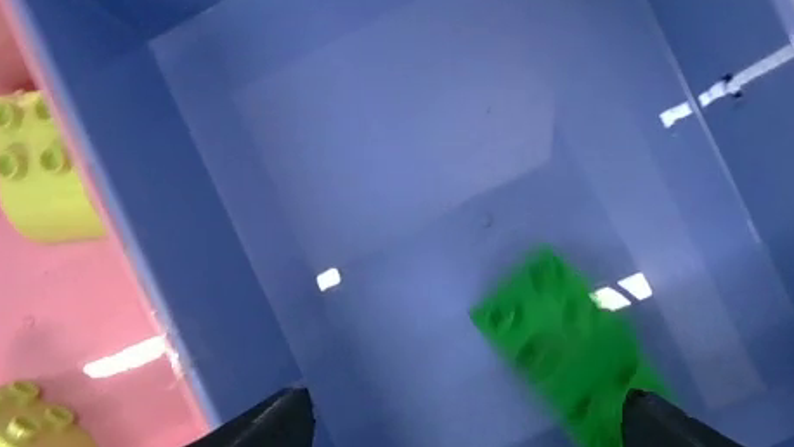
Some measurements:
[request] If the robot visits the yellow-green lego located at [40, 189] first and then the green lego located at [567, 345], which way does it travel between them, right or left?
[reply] Right.
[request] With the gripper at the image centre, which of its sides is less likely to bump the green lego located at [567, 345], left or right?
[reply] Left.
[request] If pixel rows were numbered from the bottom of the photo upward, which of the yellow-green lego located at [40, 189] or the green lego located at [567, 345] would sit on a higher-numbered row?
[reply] The yellow-green lego.
